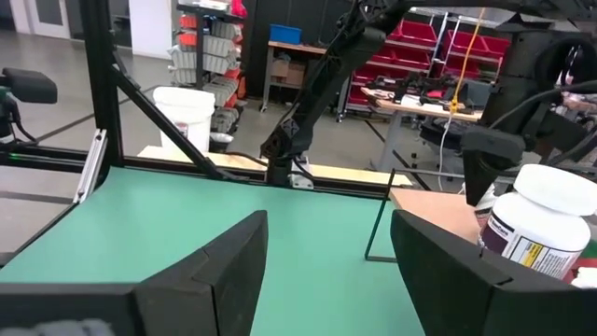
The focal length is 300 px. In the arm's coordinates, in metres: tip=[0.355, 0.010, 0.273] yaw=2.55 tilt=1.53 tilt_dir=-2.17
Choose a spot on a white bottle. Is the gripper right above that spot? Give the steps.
White bottle: at (535, 231)
Where the gripper would land: below the picture
Error right in the picture ≈ 0.170 m
Error up in the picture ≈ 0.091 m
Picture right, in the arm's axes = (cos(yaw), sin(yaw)) = (cos(2.55), sin(2.55)) = (-0.830, 0.558)
Picture up, in the arm's axes = (-sin(yaw), cos(yaw)) = (-0.558, -0.830)
Move = error right · picture right + error up · picture up = 0.170 · (-0.830, 0.558) + 0.091 · (-0.558, -0.830) = (-0.192, 0.019) m
Target = tip + move = (0.355, 0.010) + (-0.192, 0.019) = (0.163, 0.029) m
Distance to move = √((-0.192)² + 0.019²) = 0.193 m
Lined up (within 0.02 m)? 0.193 ≥ 0.02, so no
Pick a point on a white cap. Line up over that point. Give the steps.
White cap: at (550, 186)
Where the gripper would land: below the picture
Error right in the picture ≈ 0.176 m
Error up in the picture ≈ 0.102 m
Picture right, in the arm's axes = (cos(yaw), sin(yaw)) = (cos(2.55), sin(2.55)) = (-0.830, 0.558)
Picture up, in the arm's axes = (-sin(yaw), cos(yaw)) = (-0.558, -0.830)
Move = error right · picture right + error up · picture up = 0.176 · (-0.830, 0.558) + 0.102 · (-0.558, -0.830) = (-0.203, 0.014) m
Target = tip + move = (0.355, 0.010) + (-0.203, 0.014) = (0.152, 0.024) m
Distance to move = √((-0.203)² + 0.014²) = 0.203 m
Lined up already (within 0.02 m)? 0.203 ≥ 0.02, so no
